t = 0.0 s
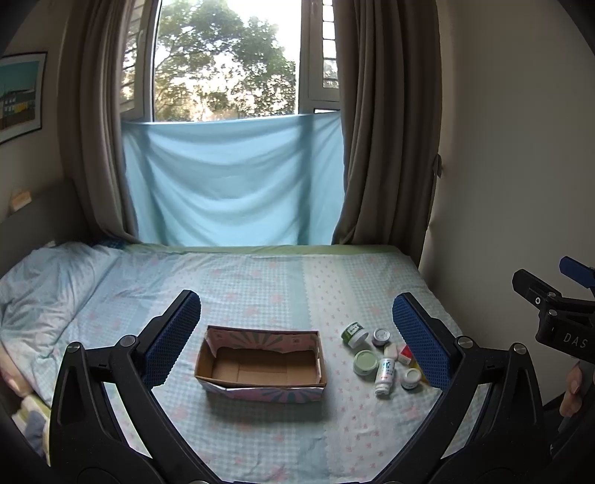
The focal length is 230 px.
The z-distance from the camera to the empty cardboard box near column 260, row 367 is 21.8 inches.
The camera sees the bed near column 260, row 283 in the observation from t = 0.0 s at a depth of 34.5 inches.
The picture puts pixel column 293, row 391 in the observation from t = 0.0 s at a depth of 17.0 inches.
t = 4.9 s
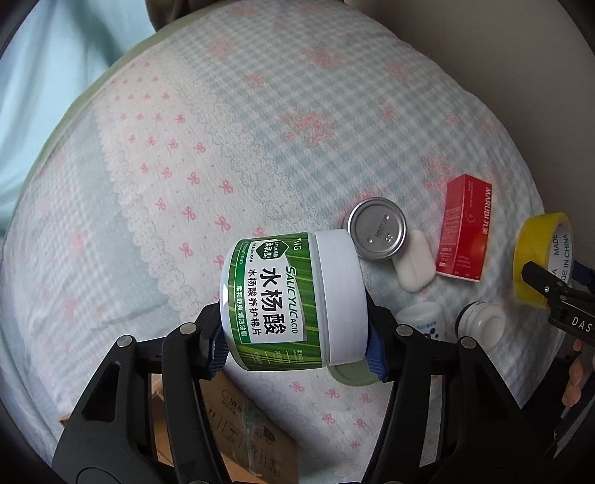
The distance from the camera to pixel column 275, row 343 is 2.9 inches.
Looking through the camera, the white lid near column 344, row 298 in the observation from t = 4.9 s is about 3.0 inches away.
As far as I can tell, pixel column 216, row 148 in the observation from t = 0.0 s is 43.2 inches from the camera.
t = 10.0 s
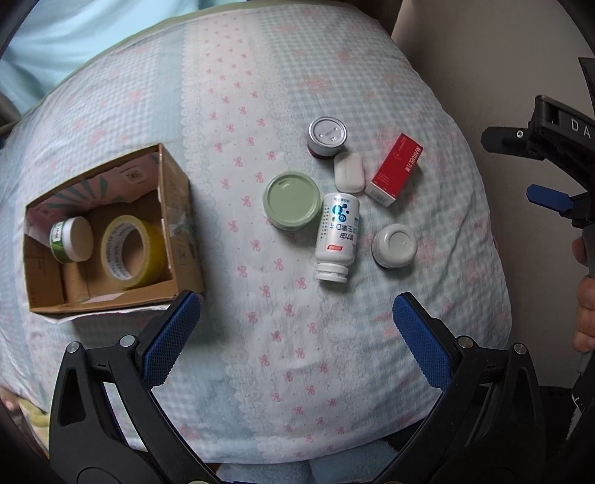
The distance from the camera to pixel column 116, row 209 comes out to 10.8 inches.
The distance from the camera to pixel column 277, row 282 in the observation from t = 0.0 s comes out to 35.0 inches.
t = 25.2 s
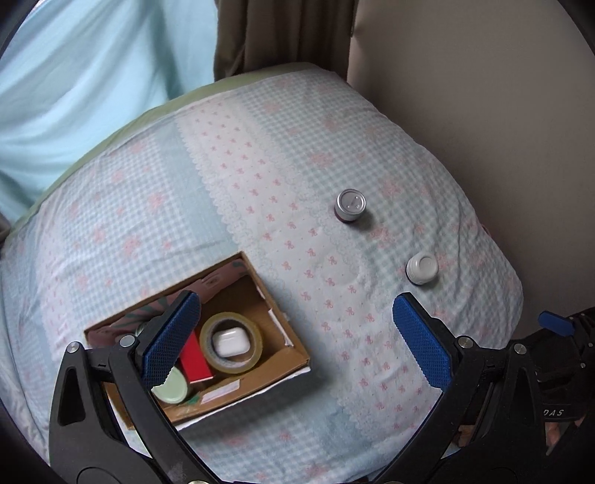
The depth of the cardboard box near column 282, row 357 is 11.0 inches.
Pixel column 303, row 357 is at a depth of 9.7 inches.
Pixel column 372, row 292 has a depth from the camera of 14.7 inches.
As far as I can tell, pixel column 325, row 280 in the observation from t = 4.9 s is 3.1 inches from the camera.
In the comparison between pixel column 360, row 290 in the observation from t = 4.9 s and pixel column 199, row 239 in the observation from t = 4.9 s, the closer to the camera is pixel column 360, row 290 in the observation from t = 4.9 s.
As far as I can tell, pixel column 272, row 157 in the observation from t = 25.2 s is 18.3 inches from the camera.
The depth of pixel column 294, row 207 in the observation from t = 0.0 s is 49.5 inches.
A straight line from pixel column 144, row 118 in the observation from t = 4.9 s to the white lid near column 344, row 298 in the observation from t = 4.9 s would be 13.1 inches long.
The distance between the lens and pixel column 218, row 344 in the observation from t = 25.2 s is 12.0 inches.
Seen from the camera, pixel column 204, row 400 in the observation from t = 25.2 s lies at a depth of 9.0 inches.
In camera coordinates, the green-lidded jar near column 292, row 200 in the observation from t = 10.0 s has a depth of 10.6 inches.
